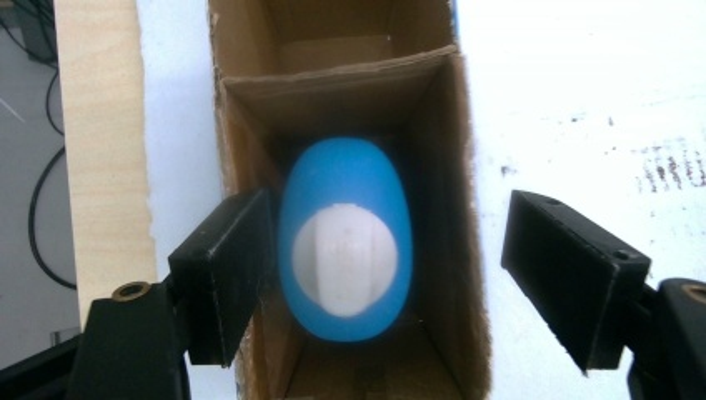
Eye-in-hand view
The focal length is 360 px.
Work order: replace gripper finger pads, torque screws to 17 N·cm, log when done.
Q: Distance of the point @ [583, 82] from camera < 20 centimetres?
A: No.
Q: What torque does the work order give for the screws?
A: 17 N·cm
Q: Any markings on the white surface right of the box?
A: Yes, it has faded dark printed marks and some small specks.
Q: Give the 3D distance separating the point @ [583, 82] and the cardboard box @ [450, 167]. Measure in cm. No need to be exact.
A: 24
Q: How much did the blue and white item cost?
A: The photo doesn't show its price, so I can't tell.
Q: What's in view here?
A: An open cardboard box holding a rounded plastic item, two black gripper fingers, a white surface, a strip of light wood and some black cables.
